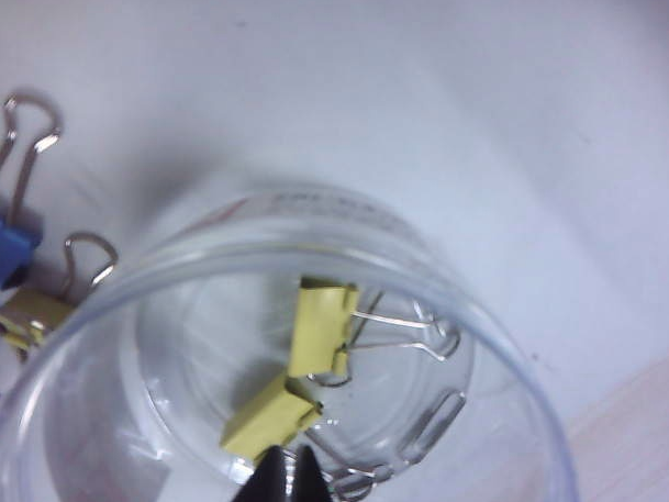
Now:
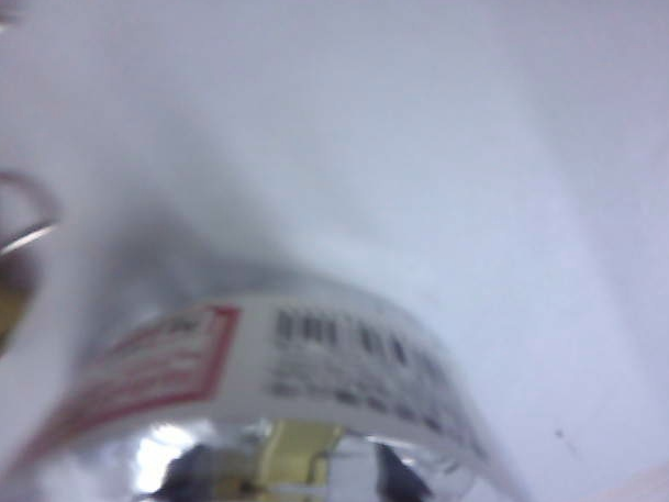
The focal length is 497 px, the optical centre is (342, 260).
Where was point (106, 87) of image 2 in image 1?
[135, 160]
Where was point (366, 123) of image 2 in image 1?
[315, 142]
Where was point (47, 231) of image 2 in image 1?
[114, 268]
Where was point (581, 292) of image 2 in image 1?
[519, 233]
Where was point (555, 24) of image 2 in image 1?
[433, 39]
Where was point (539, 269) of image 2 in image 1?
[479, 222]
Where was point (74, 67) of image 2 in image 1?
[112, 151]
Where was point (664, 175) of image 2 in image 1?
[555, 126]
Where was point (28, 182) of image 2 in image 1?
[96, 237]
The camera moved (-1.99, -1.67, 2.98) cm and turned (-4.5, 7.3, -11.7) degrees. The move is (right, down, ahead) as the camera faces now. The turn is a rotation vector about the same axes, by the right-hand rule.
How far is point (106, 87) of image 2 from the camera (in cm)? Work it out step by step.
Same point in image 1: (135, 160)
Lens distortion: small
Corrected for the turn = (135, 160) rotated by (4.5, -7.3, 11.7) degrees = (82, 61)
Shift in y = 61 − 87 = -26 px
Pixels from centre = 61 − 260 = -199 px
Depth = (focal length × move down − pixels from centre × move ahead) ÷ shift = (497 × (-1.67) − (-199) × 2.98) ÷ (-26) = (-829.99 − (-593.02)) ÷ (-26) = -236.97 ÷ (-26) = 9.1 cm
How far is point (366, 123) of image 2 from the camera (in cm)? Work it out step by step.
Same point in image 1: (315, 142)
Lens distortion: small
Corrected for the turn = (315, 142) rotated by (4.5, -7.3, 11.7) degrees = (279, 89)
Shift in x = 279 − 366 = -87 px
Pixels from centre = 279 − 342 = -63 px
Depth = (focal length × move right − pixels from centre × move ahead) ÷ shift = (497 × (-1.99) − (-63) × 2.98) ÷ (-87) = (-989.03 − (-187.74)) ÷ (-87) = -801.29 ÷ (-87) = 9.2 cm
